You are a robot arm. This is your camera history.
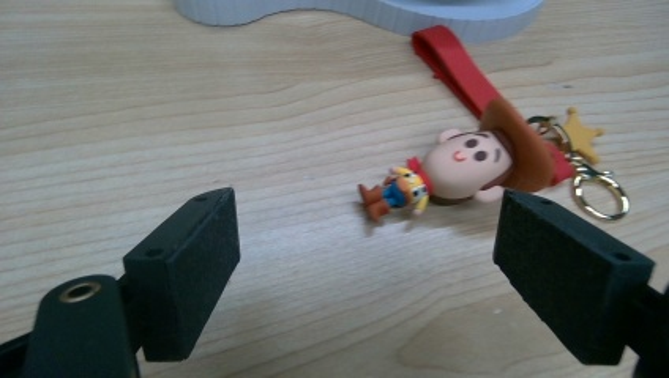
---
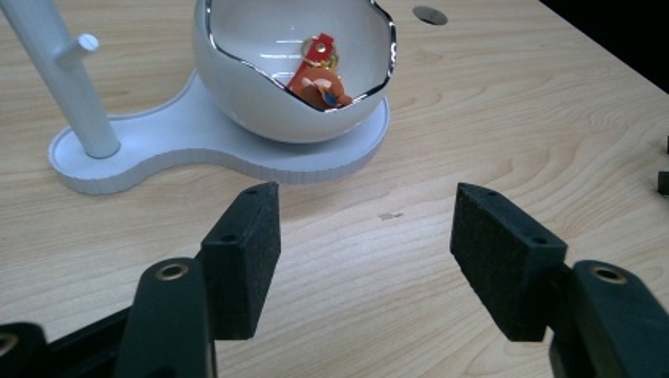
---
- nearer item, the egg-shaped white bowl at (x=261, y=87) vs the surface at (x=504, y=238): surface at (x=504, y=238)
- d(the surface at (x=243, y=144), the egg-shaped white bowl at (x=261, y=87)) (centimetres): 8
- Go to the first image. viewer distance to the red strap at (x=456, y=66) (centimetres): 28
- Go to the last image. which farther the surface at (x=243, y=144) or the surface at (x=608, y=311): surface at (x=243, y=144)
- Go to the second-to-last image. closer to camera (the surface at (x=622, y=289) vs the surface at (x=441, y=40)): surface at (x=622, y=289)
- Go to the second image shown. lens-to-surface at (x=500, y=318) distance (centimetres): 8
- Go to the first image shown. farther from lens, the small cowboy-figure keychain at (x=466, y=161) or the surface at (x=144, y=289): small cowboy-figure keychain at (x=466, y=161)
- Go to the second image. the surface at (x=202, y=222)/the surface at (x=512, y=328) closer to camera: surface at (x=512, y=328)
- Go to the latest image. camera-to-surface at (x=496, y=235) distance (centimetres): 8
